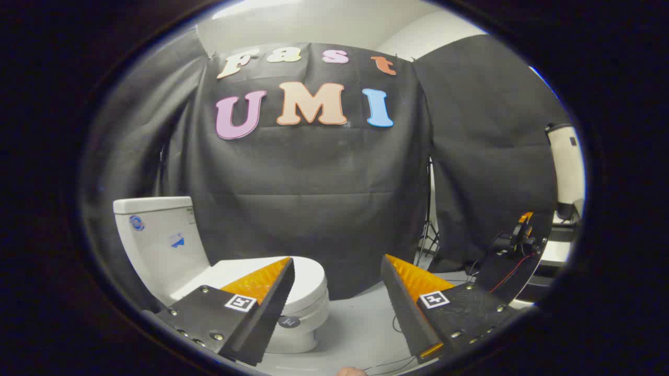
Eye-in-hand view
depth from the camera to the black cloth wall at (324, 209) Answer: approximately 32.0 inches
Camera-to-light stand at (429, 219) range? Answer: approximately 42.4 inches
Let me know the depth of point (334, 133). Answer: approximately 33.3 inches
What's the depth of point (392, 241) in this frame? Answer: approximately 35.2 inches
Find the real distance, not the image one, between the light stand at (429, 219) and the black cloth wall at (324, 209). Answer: approximately 30.1 inches
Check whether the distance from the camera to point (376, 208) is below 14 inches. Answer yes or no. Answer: no
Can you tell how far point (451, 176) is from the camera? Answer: approximately 34.2 inches
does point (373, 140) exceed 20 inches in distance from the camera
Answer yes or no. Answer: yes
